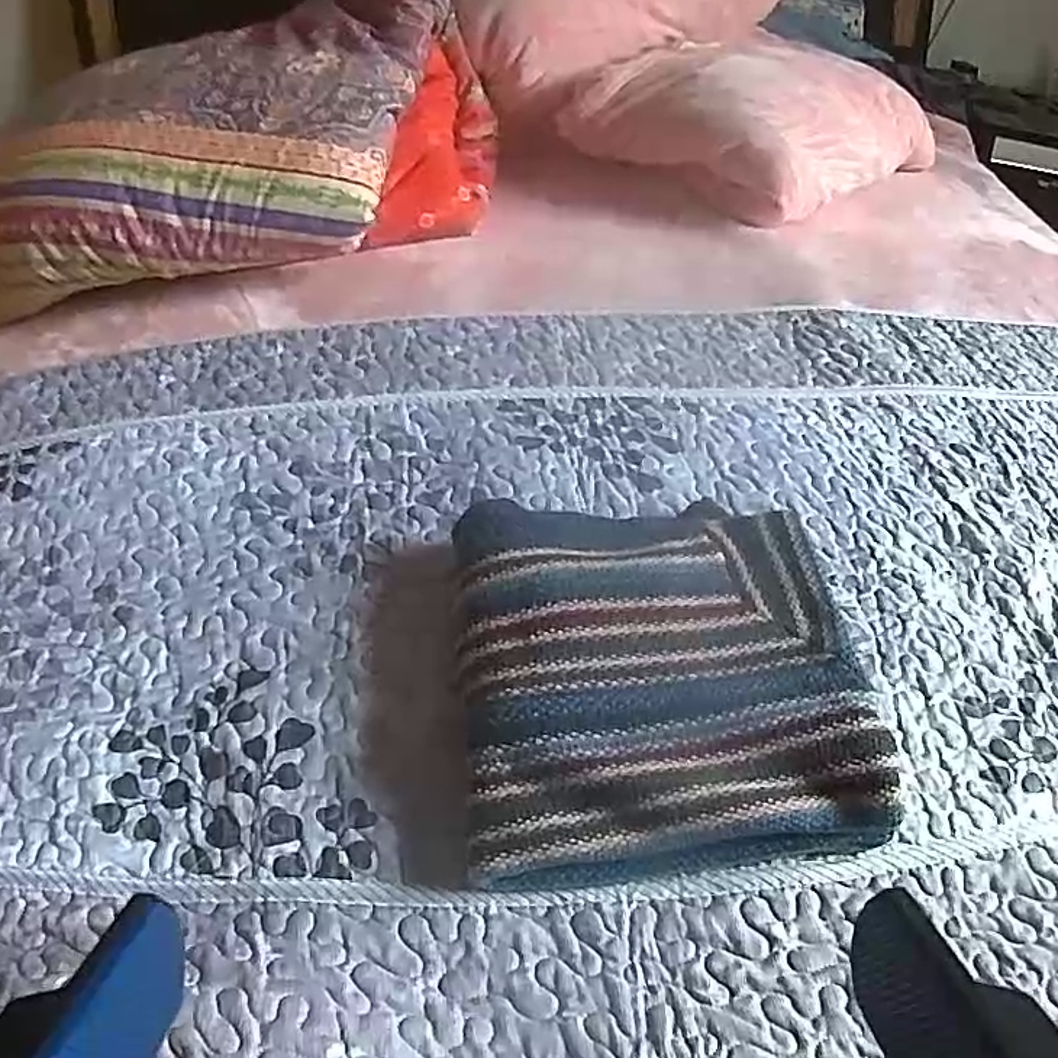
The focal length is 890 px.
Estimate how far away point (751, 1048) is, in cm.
44.5
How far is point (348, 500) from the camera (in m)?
0.743
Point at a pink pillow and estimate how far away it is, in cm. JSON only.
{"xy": [771, 131], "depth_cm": 97.0}
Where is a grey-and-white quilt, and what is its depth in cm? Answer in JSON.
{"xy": [110, 628], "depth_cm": 66.3}
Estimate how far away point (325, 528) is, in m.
0.724
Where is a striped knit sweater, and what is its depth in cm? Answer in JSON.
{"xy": [665, 693], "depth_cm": 53.7}
